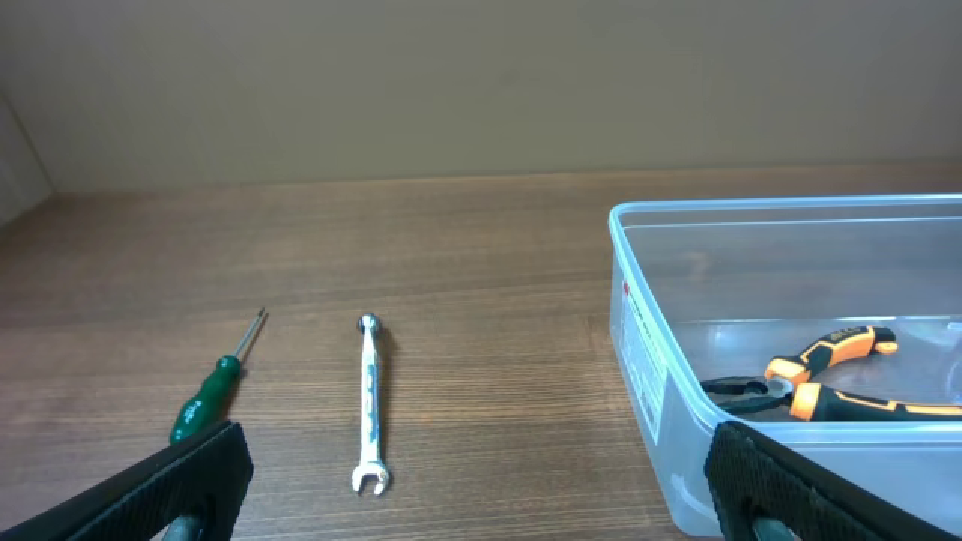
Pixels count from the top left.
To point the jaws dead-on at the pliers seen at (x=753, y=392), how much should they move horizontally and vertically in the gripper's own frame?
The alignment correction needed for the pliers seen at (x=753, y=392) in the tool frame is 16.6 cm right and 12.4 cm down.
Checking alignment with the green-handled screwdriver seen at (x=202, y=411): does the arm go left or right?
Looks like left.
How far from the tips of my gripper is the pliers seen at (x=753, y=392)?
Distance is 26.4 cm.
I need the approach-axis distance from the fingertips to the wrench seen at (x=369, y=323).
About 22.5 cm, forward only.
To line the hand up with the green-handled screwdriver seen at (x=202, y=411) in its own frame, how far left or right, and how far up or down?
It's 17.2 cm left and 13.5 cm down in the gripper's frame.
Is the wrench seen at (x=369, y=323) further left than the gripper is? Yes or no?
yes
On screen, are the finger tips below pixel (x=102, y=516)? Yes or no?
No.
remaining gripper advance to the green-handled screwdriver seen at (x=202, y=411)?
Close to 15.8 cm.
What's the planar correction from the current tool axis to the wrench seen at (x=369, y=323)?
The sideways and vertical offset from the gripper's axis to the wrench seen at (x=369, y=323) is 8.1 cm left and 11.4 cm down.
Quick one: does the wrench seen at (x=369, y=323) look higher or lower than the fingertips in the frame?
In the frame, the wrench seen at (x=369, y=323) appears higher than the fingertips.
